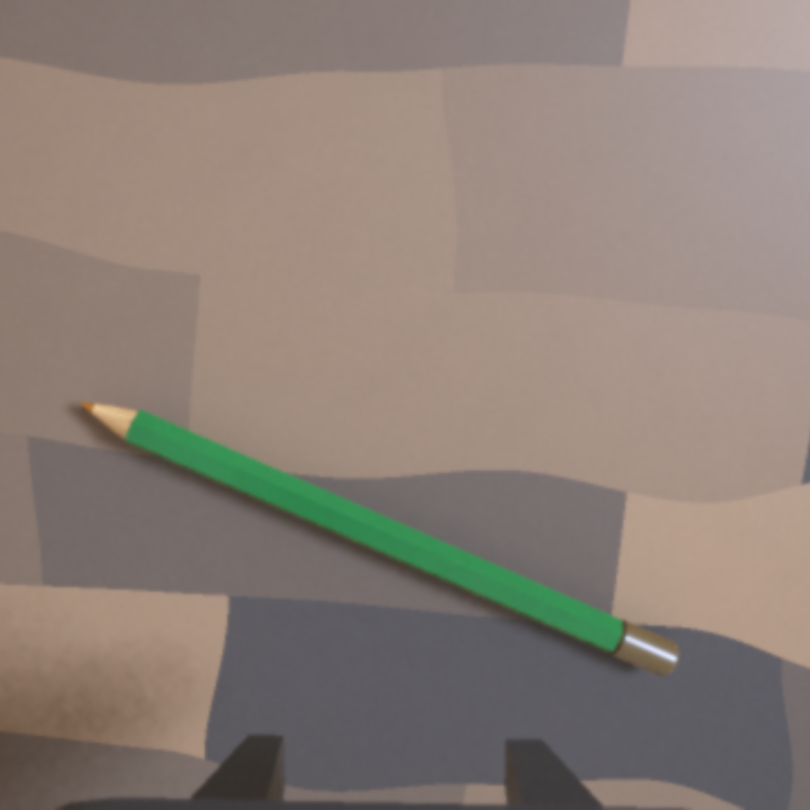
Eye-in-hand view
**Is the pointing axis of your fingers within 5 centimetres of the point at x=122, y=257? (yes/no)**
no

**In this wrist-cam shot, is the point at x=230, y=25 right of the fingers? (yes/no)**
no

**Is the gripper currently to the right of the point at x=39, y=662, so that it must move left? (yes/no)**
yes

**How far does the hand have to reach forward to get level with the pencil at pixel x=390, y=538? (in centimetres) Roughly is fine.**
6 centimetres forward.

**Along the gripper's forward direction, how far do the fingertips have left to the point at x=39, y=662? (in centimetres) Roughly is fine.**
Roughly 7 centimetres ahead of the tips.

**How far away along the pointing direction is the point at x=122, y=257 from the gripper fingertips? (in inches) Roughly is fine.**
3 inches from the fingertips.

